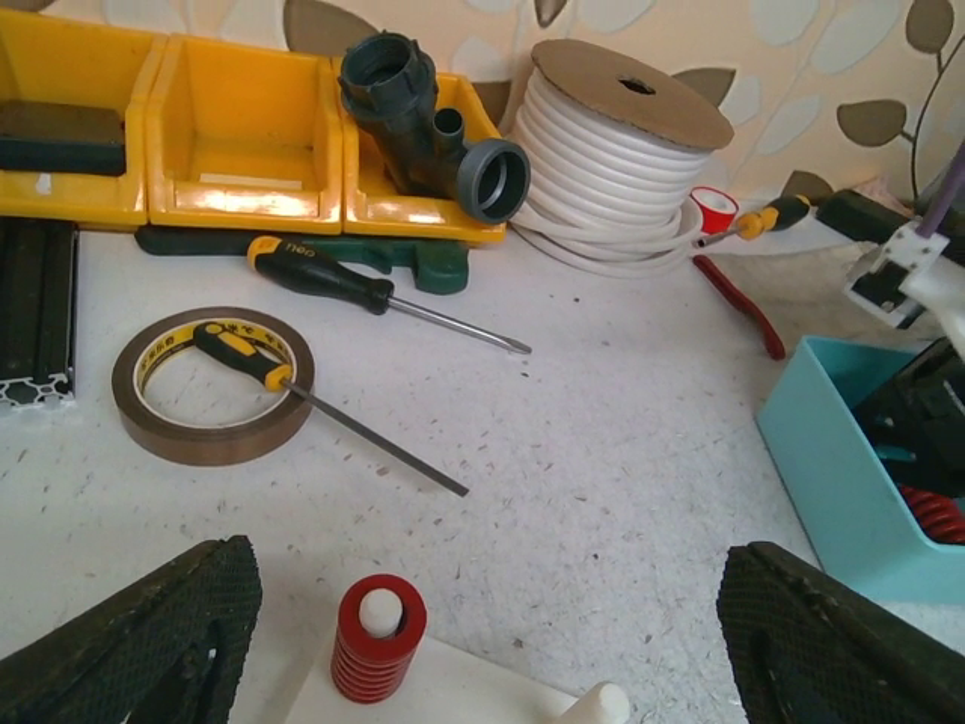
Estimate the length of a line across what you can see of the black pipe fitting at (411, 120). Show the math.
Actual size ≈ 15.5 cm
Edge pixels: (347, 55), (507, 218)
Size in the image = sqrt((507 - 347)^2 + (218 - 55)^2) = 228 px
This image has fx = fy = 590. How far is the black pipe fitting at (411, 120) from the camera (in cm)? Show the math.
Distance from the camera = focal length * actual size / size in the image = 590 * 15.5 / 228 = 40.1 cm
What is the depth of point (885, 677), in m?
0.063
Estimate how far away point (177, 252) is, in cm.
38.8
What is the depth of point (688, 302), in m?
0.490
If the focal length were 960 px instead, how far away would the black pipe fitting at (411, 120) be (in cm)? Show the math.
Distance from the camera = focal length * actual size / size in the image = 960 * 15.5 / 228 = 65.3 cm
